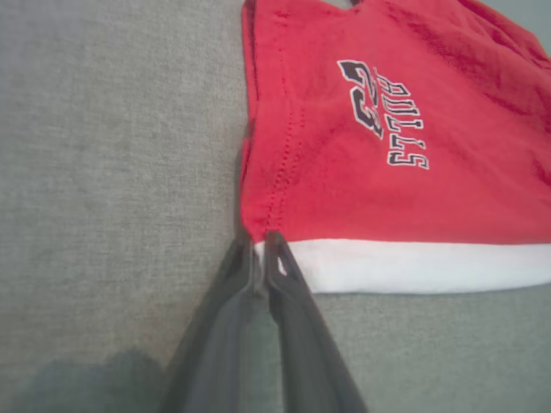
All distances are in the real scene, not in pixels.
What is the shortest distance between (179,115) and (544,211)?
21.4cm

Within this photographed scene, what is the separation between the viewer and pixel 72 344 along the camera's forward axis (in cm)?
7.0

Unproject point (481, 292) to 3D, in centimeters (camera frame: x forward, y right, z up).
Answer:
(14.4, 10.7, -4.4)

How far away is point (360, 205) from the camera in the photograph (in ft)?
0.399

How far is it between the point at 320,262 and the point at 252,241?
0.095 ft

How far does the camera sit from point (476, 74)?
19.6cm

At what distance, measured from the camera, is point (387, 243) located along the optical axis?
12.6cm

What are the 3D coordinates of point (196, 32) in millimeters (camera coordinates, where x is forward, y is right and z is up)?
(129, -36, 80)

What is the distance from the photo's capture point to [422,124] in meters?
0.157

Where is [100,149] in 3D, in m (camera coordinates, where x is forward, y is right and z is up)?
(0.090, -0.058, 0.019)

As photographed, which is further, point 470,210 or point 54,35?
point 470,210

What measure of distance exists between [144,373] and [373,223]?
102 millimetres

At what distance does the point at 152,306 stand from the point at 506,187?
0.639 ft

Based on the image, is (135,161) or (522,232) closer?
(135,161)

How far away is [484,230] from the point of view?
0.149m

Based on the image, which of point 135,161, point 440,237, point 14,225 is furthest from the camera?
point 440,237

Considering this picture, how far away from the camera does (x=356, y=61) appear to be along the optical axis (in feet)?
0.455

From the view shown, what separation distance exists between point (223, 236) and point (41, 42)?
0.318 feet

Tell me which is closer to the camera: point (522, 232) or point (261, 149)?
point (261, 149)

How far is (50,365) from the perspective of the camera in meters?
0.067

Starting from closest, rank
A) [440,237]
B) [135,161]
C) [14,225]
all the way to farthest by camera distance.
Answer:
[14,225] < [135,161] < [440,237]

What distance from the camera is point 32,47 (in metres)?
0.095

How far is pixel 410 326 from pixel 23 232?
0.142 m
